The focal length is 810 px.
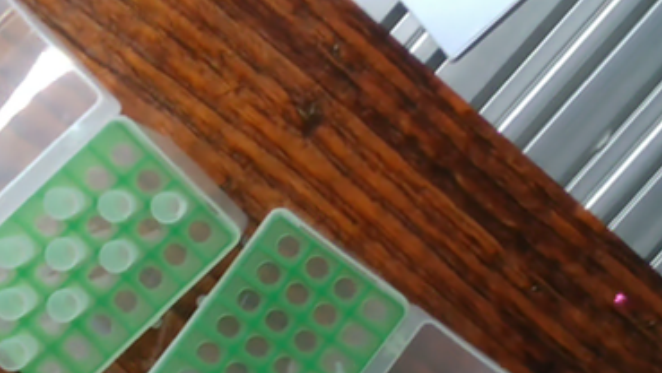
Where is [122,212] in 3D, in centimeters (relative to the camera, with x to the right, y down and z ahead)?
(-10.0, 1.3, 39.5)

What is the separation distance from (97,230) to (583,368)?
1.109 feet

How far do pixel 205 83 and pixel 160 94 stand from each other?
1.18 inches

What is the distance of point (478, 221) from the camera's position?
54.3 centimetres

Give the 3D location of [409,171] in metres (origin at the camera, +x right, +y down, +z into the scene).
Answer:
(0.053, -0.010, 0.541)

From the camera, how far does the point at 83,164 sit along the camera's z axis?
1.318ft

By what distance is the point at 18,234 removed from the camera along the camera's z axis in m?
0.397

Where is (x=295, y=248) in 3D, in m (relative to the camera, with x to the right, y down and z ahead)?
(-0.018, 0.031, 0.406)

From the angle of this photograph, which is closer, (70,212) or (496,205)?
(70,212)

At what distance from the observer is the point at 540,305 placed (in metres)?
0.544

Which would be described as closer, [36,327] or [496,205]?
[36,327]

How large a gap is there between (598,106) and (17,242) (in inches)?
14.70

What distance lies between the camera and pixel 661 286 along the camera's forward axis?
1.792 feet

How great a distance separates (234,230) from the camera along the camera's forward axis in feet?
1.348

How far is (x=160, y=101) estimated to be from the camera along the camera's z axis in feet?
1.762

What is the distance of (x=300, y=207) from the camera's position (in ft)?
1.772

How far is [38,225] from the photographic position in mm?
398

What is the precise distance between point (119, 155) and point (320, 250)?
10.9 centimetres

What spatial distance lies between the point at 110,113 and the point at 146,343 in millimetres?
174

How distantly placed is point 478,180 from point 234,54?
0.182 meters
